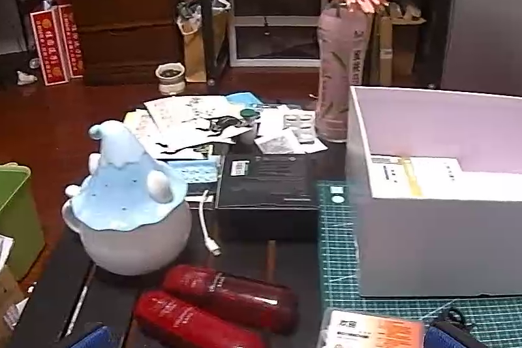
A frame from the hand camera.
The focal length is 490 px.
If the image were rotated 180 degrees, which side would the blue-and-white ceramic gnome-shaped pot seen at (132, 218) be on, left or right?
Right.

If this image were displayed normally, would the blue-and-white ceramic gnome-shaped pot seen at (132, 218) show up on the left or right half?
Left.

